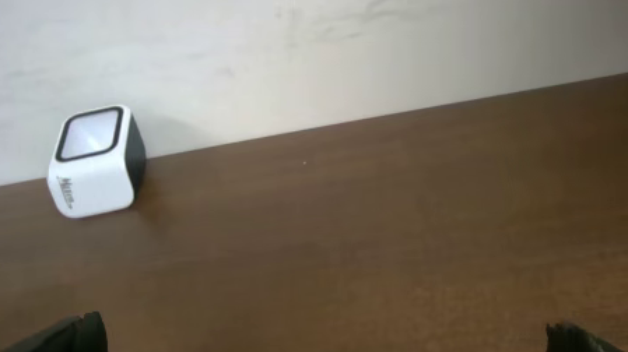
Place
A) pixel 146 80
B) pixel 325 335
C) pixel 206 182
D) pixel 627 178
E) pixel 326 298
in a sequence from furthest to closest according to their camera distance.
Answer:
pixel 146 80, pixel 206 182, pixel 627 178, pixel 326 298, pixel 325 335

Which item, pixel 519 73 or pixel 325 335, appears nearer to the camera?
pixel 325 335

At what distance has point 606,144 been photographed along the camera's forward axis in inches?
18.28

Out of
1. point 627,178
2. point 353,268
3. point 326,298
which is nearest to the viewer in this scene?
point 326,298

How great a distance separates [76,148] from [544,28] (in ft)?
1.944

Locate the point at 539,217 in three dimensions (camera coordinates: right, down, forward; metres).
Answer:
(0.189, 0.035, 0.380)

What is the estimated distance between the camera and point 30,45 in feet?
1.846

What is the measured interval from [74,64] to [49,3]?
7.5cm

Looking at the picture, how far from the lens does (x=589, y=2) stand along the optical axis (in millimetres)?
565

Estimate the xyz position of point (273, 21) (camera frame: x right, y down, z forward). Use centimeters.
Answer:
(-5.0, -19.0, 56.0)

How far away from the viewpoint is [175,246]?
1.429 feet

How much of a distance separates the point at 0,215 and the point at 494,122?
62.1cm

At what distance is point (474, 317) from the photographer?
301mm

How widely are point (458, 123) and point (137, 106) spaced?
417 millimetres

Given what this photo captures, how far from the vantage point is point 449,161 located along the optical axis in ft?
1.596

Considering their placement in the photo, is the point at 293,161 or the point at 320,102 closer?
the point at 293,161

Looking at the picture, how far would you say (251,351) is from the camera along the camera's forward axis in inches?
12.19

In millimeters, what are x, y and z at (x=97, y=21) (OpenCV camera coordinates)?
(-264, -188, 552)

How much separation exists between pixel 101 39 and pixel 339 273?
1.401 ft

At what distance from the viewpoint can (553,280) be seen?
0.317 metres

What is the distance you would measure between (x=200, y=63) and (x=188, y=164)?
0.131 metres

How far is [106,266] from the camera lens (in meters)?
0.427

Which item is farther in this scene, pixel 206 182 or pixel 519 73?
pixel 519 73
